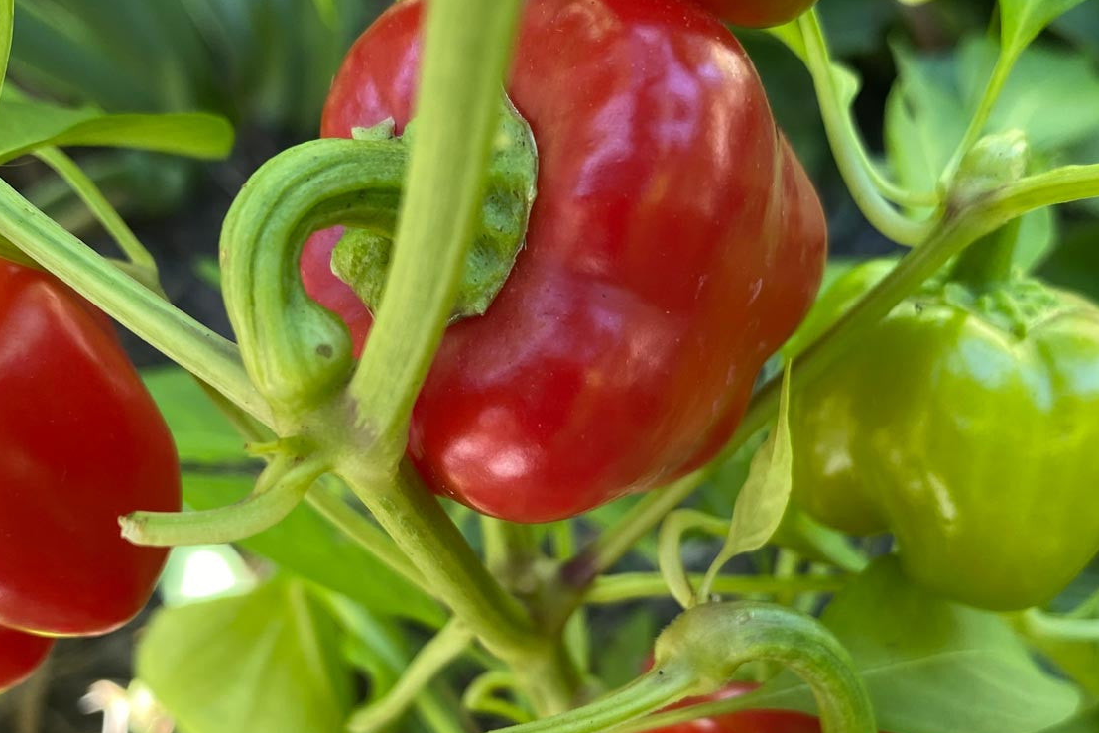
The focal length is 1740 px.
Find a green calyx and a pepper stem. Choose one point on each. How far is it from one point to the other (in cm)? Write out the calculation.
Green calyx: at (489, 229), depth ≈ 19.0 cm
Pepper stem: at (706, 671), depth ≈ 20.9 cm
Gap in the image plane ≈ 5.6 cm
Depth gap = 20.9 - 19.0 = 1.9 cm
Straight-line distance = sqrt(gap in the image plane^2 + depth gap^2) = sqrt(5.6^2 + 1.9^2) = 5.9 cm
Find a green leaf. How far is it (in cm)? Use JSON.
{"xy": [933, 665], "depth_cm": 24.9}
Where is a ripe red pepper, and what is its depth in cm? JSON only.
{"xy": [602, 250], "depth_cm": 19.0}
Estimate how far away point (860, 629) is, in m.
0.253
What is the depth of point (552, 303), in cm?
19.1
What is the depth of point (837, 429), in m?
0.261
